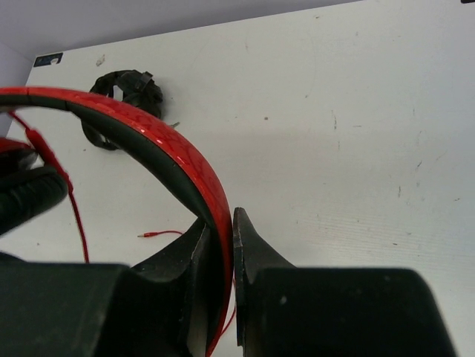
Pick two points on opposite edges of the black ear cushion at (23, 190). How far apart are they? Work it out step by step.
Actual size: about 2.1 cm
Opposite edges: (15, 173), (36, 214)
Apparent size = sqrt((36 - 15)^2 + (214 - 173)^2) = 46 px
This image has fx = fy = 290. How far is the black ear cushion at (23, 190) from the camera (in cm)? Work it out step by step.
Distance from the camera = focal length * actual size / apparent size = 290 * 2.1 / 46 = 13.2 cm
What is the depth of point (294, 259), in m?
0.406
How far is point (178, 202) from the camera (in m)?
0.502
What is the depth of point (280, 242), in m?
0.420
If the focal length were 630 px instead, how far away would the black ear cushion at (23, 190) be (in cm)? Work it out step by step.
Distance from the camera = focal length * actual size / apparent size = 630 * 2.1 / 46 = 28.8 cm
